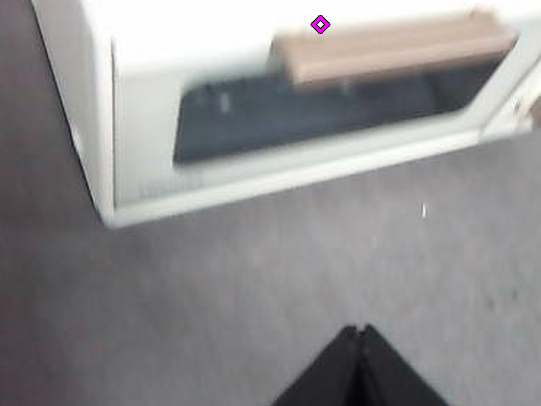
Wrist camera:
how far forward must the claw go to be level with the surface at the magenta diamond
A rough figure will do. 23 cm.
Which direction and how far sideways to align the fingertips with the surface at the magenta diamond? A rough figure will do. 2 cm to the left.
